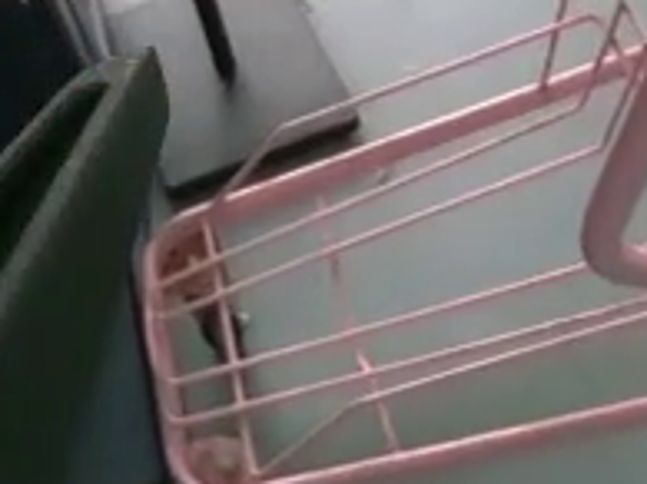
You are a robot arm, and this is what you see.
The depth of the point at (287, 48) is 132.8 centimeters.
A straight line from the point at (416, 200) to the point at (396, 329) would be 16.0 centimeters long.
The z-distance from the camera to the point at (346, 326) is 108.1 centimeters.
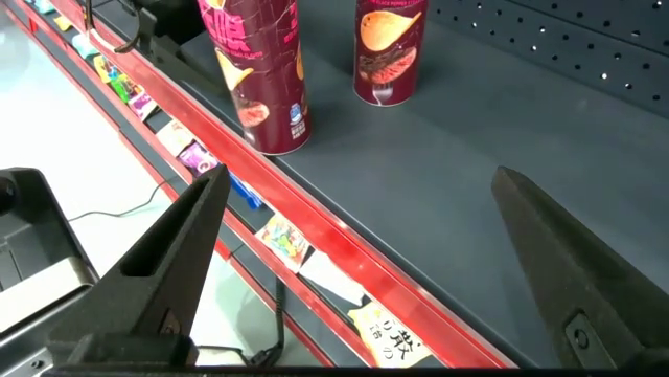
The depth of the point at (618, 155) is 30.9 centimeters.
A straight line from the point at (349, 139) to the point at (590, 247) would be 25.7 centimeters long.
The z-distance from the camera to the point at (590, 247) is 8.1 centimeters.
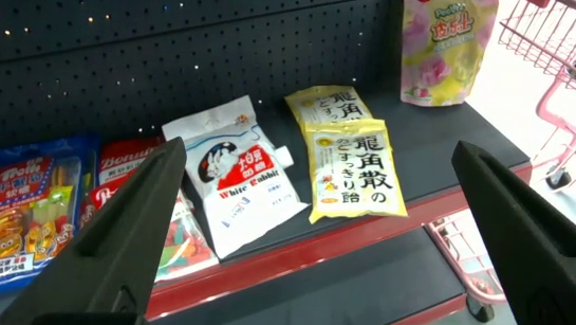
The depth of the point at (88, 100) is 53.1 centimeters.
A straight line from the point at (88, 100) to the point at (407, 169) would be 50.1 centimeters long.
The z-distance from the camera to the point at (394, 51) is 66.7 centimeters.
